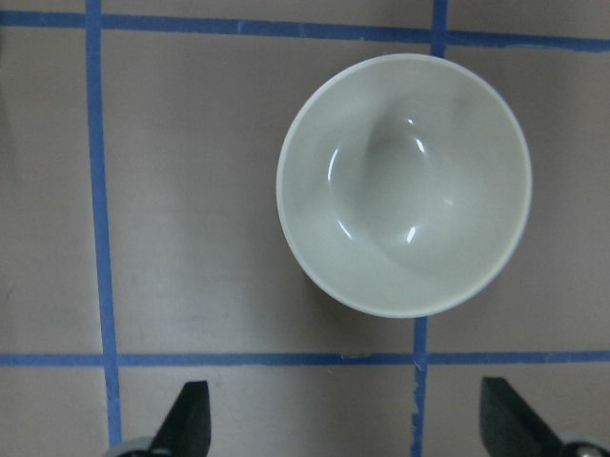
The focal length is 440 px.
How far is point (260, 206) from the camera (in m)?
0.325
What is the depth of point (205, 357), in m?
0.341
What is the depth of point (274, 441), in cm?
35.5
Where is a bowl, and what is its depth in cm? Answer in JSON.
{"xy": [403, 185], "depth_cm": 32.9}
